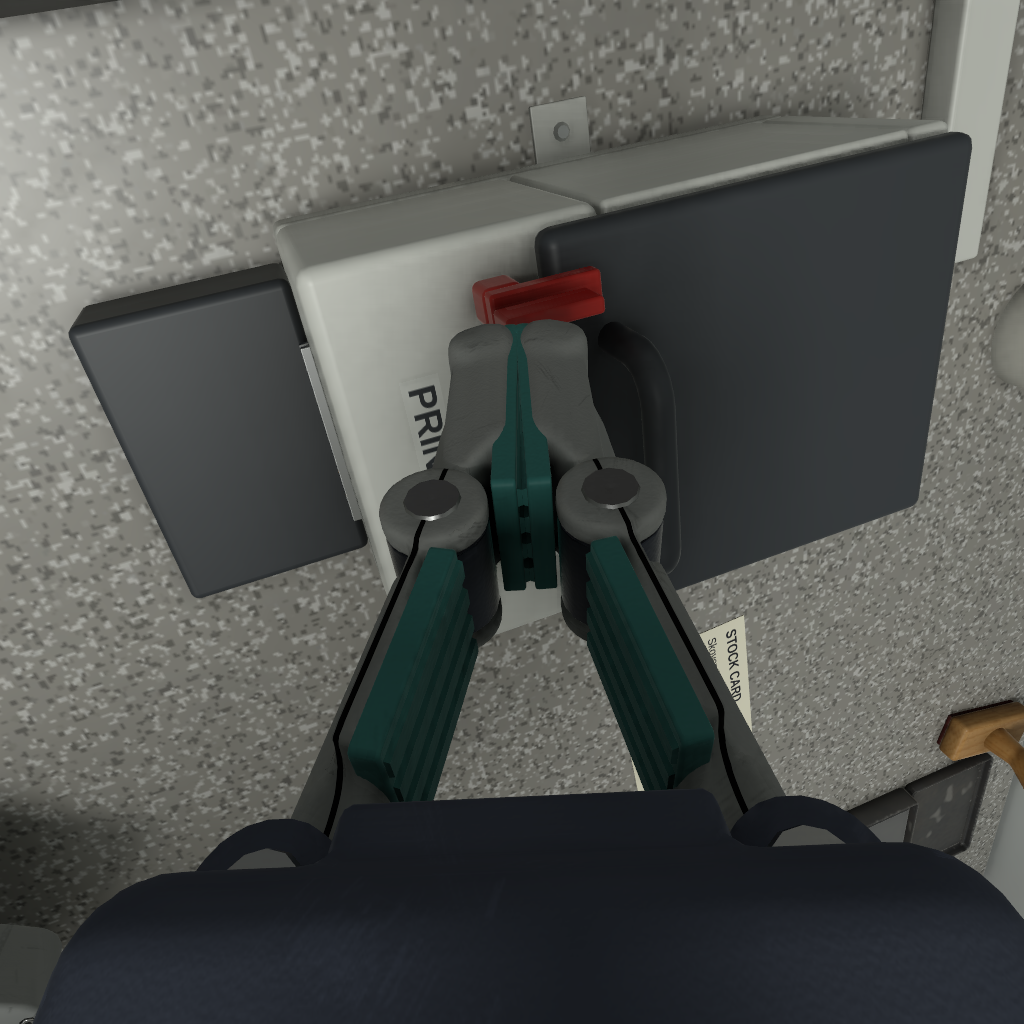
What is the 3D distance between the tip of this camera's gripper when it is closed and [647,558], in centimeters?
5.0

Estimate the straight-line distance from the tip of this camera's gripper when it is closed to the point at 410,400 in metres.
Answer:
0.060

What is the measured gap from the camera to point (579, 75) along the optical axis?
246mm

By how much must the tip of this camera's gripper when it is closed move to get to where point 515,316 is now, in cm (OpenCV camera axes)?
(-0.1, -2.5, 2.5)

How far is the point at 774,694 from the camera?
0.434 meters

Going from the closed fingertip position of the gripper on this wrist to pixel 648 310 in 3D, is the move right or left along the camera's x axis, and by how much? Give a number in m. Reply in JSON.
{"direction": "right", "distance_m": 0.032}

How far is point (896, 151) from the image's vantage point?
19.1cm

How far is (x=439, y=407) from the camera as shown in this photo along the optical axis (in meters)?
0.191

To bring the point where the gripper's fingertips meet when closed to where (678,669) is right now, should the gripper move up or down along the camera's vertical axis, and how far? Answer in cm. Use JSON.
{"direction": "down", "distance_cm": 3.3}

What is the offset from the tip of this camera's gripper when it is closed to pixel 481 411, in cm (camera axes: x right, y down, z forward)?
(-0.7, 0.1, -1.9)

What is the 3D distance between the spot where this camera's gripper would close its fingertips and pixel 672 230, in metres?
0.076

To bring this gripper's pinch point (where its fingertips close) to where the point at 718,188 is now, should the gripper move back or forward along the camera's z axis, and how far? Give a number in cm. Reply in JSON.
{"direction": "forward", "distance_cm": 4.6}

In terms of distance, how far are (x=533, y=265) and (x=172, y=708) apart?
0.771 ft

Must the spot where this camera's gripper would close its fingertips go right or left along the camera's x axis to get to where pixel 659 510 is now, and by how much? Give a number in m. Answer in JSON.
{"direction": "right", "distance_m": 0.017}

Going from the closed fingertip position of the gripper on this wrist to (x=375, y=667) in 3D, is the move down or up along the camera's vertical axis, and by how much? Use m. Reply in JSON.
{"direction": "down", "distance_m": 0.034}

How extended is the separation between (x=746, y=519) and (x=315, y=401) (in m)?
0.139

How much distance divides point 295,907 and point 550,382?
8.6 cm

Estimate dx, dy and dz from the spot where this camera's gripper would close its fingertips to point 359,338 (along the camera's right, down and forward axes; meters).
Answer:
(-0.038, -0.024, 0.042)

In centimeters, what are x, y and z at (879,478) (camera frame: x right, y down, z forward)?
(11.8, -1.1, 24.1)

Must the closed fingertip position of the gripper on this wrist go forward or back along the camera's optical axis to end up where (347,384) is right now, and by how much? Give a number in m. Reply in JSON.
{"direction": "forward", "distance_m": 0.046}
